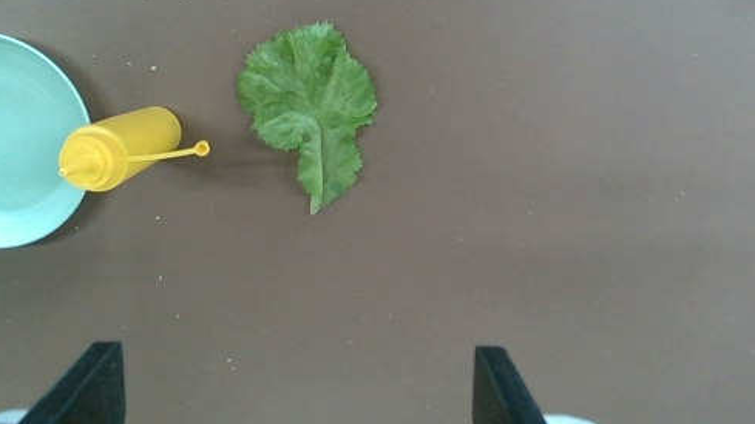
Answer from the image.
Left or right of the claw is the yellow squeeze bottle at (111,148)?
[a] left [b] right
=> a
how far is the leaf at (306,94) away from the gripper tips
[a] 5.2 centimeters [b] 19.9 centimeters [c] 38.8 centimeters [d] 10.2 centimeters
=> c
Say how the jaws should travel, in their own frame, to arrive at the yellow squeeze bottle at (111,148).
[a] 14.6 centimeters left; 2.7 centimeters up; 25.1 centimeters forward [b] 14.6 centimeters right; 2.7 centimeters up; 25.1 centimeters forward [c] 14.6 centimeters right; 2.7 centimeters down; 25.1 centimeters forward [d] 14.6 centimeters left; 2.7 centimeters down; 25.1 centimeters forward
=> a
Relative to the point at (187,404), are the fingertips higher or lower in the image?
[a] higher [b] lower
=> a
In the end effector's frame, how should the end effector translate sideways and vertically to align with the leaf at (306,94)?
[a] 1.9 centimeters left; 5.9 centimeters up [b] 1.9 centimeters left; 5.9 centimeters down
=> a
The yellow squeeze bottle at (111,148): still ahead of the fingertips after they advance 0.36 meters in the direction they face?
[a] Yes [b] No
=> b
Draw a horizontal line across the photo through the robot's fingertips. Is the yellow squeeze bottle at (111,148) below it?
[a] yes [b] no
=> b
